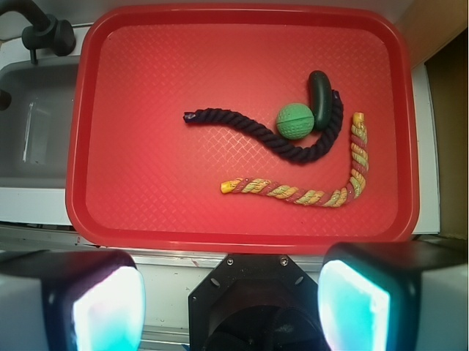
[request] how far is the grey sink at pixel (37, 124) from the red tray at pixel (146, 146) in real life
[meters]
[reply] around 0.177 m
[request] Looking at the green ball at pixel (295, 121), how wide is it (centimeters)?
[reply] around 4.1 cm
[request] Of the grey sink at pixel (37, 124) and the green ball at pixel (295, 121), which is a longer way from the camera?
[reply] the grey sink
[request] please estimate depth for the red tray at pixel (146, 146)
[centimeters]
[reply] around 30.0 cm
